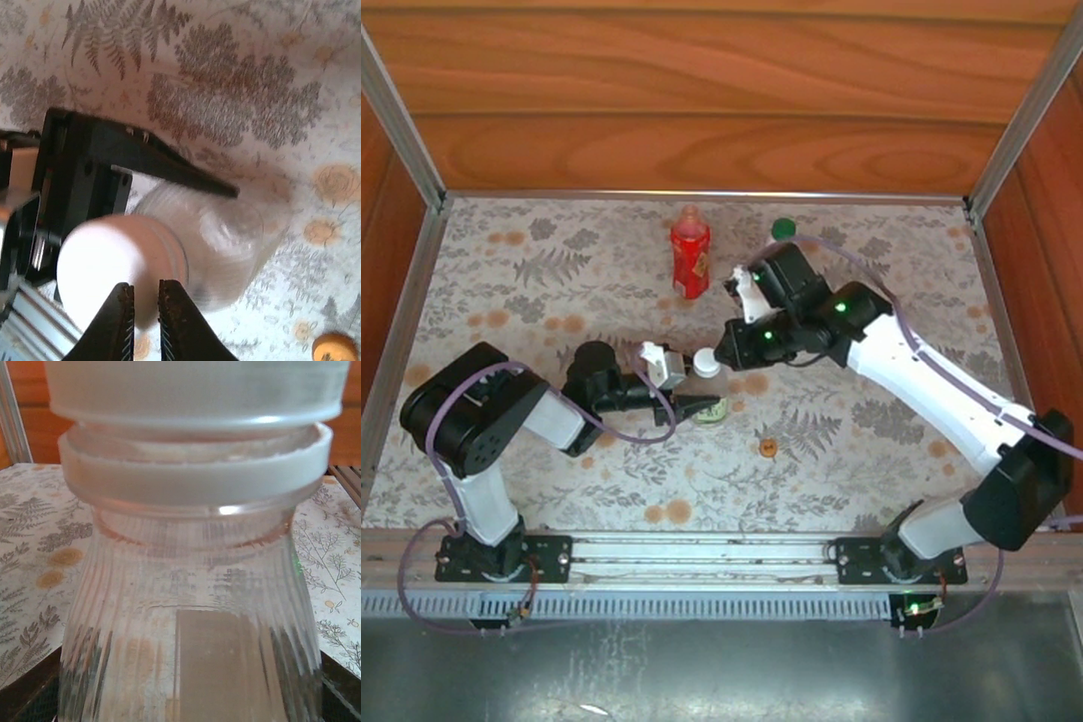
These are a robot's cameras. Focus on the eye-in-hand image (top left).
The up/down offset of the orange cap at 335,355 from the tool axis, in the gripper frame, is 5.7 inches down.
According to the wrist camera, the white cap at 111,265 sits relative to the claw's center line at 0.2 inches up.
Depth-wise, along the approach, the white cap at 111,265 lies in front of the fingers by 0.3 inches.
